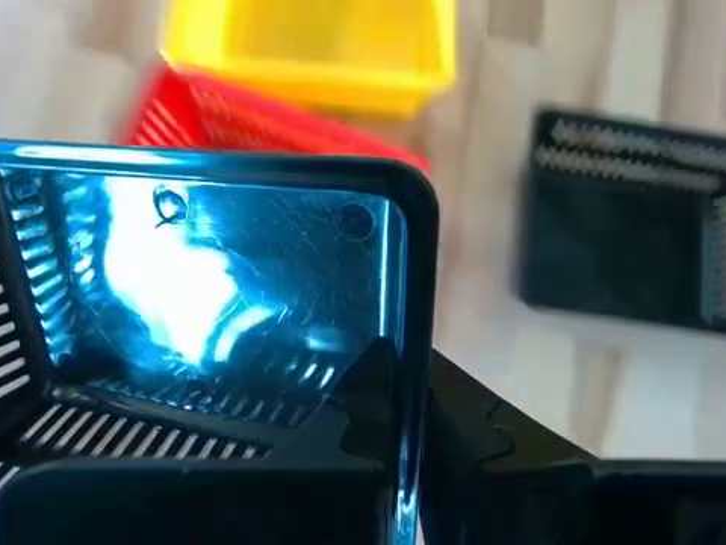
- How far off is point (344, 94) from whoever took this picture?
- About 27.7 centimetres
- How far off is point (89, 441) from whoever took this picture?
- About 16.2 centimetres
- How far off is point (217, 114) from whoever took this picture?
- About 27.4 centimetres
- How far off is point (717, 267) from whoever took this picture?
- About 31.2 centimetres
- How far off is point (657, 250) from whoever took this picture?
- About 31.6 centimetres
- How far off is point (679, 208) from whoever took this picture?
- About 32.2 centimetres
